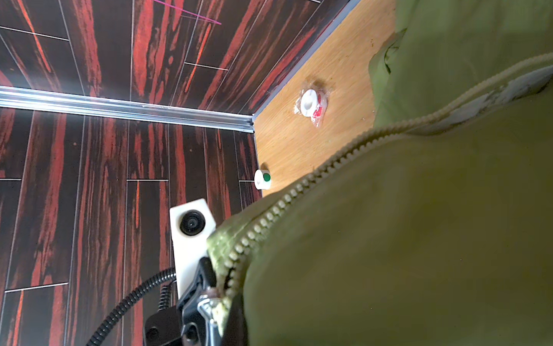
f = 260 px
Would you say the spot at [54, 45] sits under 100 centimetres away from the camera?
Yes.
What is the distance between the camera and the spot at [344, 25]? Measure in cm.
50.9 centimetres from the camera.
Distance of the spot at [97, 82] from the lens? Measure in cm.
Approximately 58.2 centimetres.
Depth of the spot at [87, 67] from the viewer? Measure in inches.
20.8 inches from the camera.
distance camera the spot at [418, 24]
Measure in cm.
Close to 33.4 centimetres.
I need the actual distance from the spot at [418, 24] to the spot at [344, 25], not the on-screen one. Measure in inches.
Best guess: 8.1 inches.
